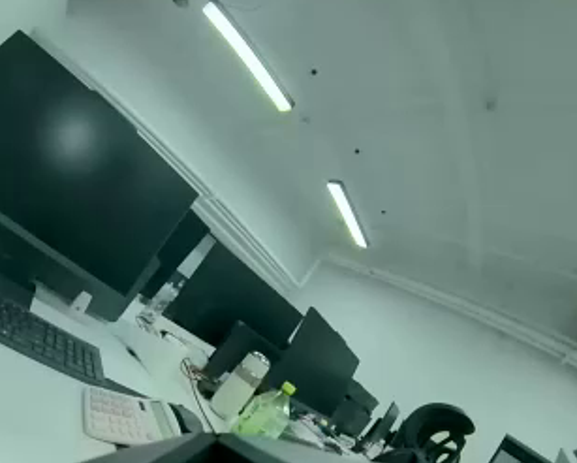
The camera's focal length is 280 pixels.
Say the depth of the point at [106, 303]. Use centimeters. I'd estimate 62.7 cm.
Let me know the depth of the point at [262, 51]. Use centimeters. Approximately 279.1 cm.
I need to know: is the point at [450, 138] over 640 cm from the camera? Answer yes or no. no
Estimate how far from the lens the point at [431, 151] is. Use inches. 112.5 in or so.
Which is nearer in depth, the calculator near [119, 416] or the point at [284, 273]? It looks like the calculator near [119, 416] is nearer.
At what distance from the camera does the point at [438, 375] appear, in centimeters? 301.9 cm or so.
